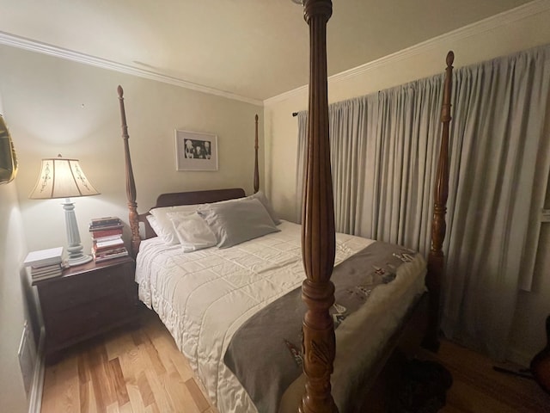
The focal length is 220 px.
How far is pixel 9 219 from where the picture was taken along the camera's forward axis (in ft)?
4.42

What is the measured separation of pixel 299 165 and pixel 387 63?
1.32 metres

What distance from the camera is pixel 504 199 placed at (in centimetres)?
152

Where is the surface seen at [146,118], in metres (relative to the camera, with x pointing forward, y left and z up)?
(2.26, 1.29, 0.89)

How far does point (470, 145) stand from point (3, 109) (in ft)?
11.1

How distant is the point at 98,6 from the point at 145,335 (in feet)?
7.64

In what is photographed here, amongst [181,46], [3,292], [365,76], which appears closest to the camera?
[3,292]

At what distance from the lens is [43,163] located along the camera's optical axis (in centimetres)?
158

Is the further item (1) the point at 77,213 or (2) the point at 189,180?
(2) the point at 189,180

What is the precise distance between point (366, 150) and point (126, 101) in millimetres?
2368

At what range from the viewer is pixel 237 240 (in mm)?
1958

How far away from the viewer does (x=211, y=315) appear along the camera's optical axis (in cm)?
101

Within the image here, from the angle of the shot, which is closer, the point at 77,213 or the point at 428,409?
the point at 428,409

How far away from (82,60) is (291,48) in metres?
1.76

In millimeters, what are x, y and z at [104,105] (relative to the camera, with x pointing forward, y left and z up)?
(2010, 1530, 906)

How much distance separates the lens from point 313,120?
0.56m

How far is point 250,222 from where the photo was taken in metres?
2.15

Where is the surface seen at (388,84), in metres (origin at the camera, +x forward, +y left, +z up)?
(2.08, -1.06, 1.13)

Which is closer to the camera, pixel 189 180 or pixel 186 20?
pixel 186 20

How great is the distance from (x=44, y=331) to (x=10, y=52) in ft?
6.84

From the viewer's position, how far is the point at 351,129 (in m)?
2.31

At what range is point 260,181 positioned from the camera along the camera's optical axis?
11.0 ft

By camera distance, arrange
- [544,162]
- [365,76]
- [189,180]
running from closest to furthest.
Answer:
1. [544,162]
2. [365,76]
3. [189,180]
